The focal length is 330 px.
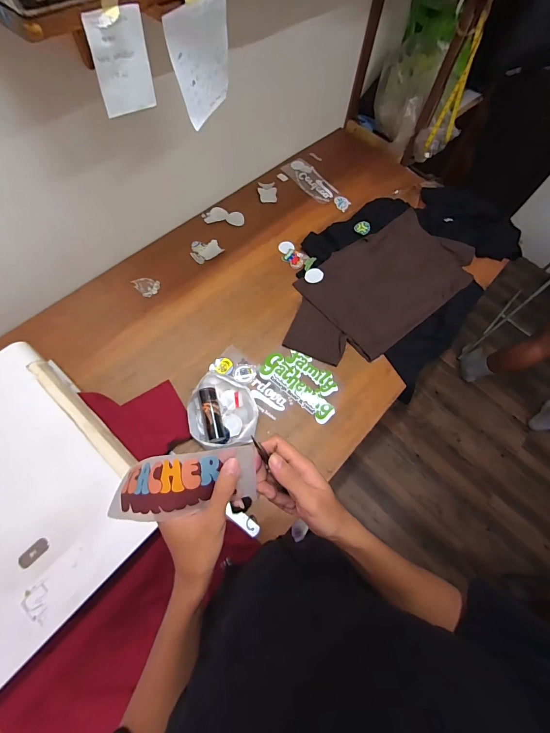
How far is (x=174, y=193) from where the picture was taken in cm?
103.8

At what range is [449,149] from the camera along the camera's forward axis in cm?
194.6

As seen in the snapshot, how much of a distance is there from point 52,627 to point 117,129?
1.07 meters

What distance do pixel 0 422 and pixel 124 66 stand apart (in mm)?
643

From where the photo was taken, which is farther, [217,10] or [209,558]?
[217,10]

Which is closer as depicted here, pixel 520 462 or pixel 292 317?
pixel 292 317

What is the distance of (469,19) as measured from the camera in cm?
98.4

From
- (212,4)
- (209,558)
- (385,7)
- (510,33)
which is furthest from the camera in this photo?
(510,33)

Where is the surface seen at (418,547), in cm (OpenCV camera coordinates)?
(65.6, 82.6, 148.9)

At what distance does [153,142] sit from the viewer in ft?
2.96

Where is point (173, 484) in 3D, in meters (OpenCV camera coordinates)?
(-0.097, 0.113, 0.313)

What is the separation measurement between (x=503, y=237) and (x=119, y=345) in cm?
135.0

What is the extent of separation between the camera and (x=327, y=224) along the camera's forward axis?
1.18 meters

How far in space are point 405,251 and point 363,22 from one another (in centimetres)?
83.4

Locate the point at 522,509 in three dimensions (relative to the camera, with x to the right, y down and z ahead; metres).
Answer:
(1.232, 0.712, 1.628)

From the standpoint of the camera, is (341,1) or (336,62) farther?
(336,62)

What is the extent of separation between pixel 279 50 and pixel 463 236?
888mm

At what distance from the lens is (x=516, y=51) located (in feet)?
4.74

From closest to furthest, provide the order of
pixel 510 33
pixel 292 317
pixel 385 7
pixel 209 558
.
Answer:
pixel 209 558 < pixel 292 317 < pixel 385 7 < pixel 510 33

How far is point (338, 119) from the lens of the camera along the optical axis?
1388mm

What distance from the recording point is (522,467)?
5.669 feet

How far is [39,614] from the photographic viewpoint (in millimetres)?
525

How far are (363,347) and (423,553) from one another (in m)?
1.12
